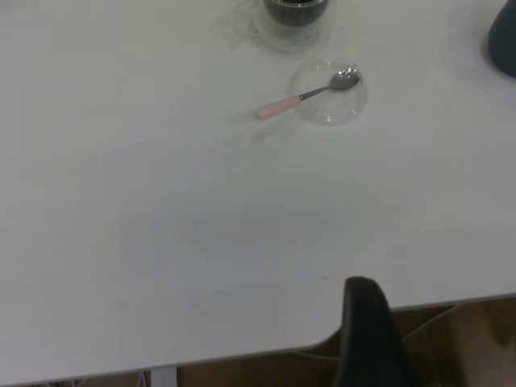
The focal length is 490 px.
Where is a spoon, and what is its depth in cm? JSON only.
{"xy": [347, 78], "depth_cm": 56.7}
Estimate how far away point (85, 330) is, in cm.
45.9
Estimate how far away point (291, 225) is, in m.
0.499
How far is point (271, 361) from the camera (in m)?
1.295
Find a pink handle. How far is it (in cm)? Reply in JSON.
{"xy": [272, 109], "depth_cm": 55.1}
